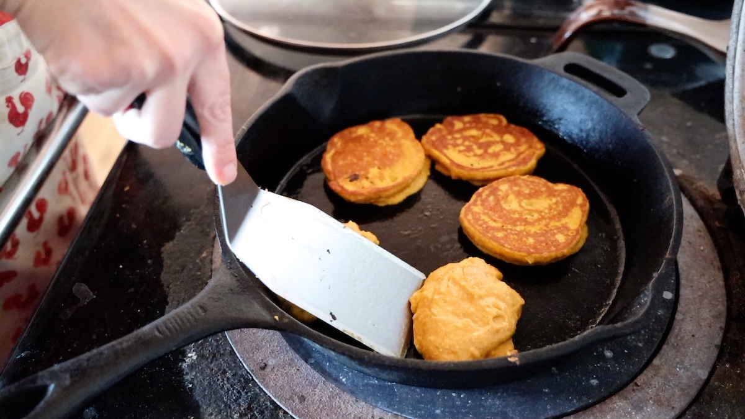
From the lens, the spatula at (316, 259) is about 35.2cm away.
The depth of the spot at pixel (149, 248) is 43.1cm.
Weighing the golden brown pancake at (526, 220) against the spot at pixel (180, 321) for camera distance, the nearer is the spot at pixel (180, 321).
The spot at pixel (711, 295) appears at a camera distance of 39.3cm.
The estimated depth of the spot at pixel (100, 285) from the camera is 41.1cm.
